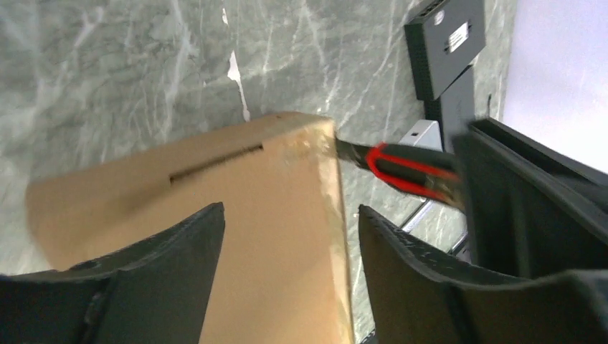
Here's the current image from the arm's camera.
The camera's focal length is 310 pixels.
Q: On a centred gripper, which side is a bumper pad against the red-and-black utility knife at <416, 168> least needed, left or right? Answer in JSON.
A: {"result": "left"}
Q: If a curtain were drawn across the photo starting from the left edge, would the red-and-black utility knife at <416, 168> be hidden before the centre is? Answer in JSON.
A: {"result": "no"}
